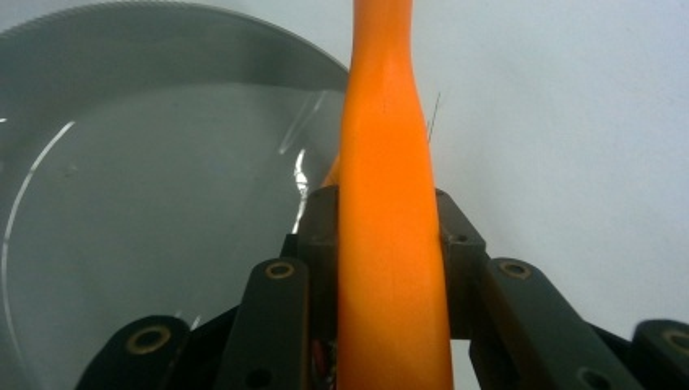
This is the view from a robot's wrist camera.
quick check: the spot at (389, 233) or the pan at (163, 202) closer to cam? The spot at (389, 233), it seems.
In this picture, how far from the camera is the orange handle? Roughly is fine. 81 mm.
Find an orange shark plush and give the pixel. I don't see the orange shark plush anywhere in the frame.
how far past the spot at (267, 296) is the spot at (524, 43), depth-wise
Roughly is fine. 130 mm farther.
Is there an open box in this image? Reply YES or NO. NO
